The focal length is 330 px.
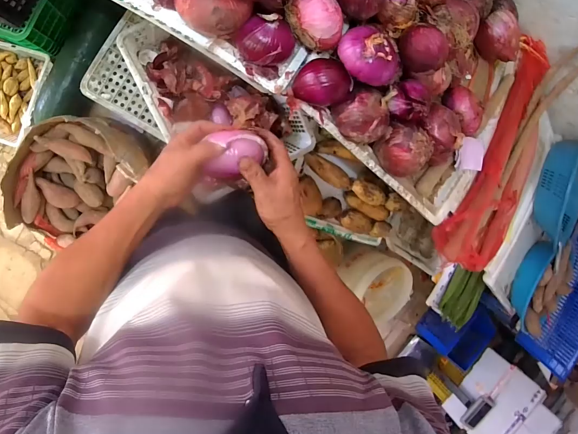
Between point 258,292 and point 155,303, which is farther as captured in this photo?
point 258,292

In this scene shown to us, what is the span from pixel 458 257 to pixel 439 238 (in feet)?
0.249

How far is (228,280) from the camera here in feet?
1.056

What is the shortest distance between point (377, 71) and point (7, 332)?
0.545 metres

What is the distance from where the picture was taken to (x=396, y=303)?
1.574 meters

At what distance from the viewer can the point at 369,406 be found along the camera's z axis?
0.226m

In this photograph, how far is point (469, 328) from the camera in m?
1.910

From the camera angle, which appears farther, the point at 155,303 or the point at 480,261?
the point at 480,261

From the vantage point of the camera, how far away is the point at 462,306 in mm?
1543

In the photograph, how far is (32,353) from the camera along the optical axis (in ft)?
0.726

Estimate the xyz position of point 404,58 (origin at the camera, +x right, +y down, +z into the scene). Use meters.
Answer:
(0.197, -0.241, 0.465)

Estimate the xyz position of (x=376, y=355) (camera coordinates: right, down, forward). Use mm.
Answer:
(134, 195, 438)

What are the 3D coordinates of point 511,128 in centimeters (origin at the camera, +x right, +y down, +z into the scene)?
(61.2, -21.6, 71.6)

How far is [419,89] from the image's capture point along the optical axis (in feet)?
1.560

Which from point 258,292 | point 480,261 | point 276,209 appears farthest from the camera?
point 480,261

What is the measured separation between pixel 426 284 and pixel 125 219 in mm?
2021

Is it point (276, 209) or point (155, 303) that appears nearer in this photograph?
point (155, 303)

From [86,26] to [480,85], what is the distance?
45.68 inches

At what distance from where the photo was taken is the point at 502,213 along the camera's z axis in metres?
0.797

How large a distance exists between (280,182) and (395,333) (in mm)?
1968

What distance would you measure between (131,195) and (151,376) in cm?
26.9

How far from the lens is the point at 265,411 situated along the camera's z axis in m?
0.189

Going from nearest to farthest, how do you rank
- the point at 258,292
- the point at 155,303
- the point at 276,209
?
the point at 155,303
the point at 258,292
the point at 276,209
